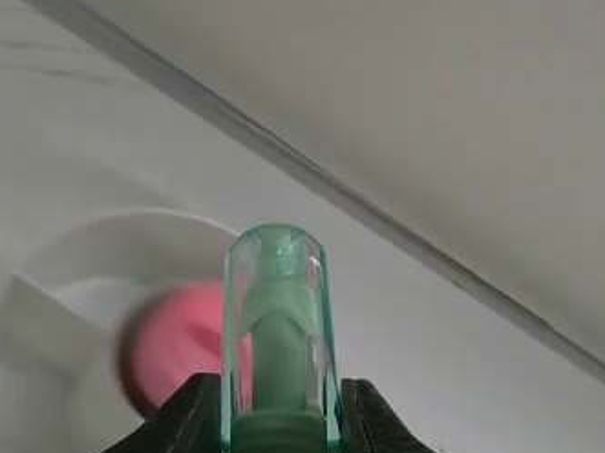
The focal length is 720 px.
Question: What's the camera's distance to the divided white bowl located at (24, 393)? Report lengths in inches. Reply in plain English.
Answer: 11 inches from the camera.

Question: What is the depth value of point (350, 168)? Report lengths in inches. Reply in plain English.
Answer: Somewhere near 20 inches.

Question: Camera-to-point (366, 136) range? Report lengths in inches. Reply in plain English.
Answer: About 19 inches.

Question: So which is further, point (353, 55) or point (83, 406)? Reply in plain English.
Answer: Point (353, 55) is more distant.

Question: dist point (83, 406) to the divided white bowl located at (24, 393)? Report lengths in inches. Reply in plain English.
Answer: I'd say 1 inch.

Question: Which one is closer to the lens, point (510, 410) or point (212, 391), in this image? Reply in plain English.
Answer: Point (212, 391) is nearer the lens.

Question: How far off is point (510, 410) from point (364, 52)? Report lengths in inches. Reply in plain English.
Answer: Best guess: 10 inches.

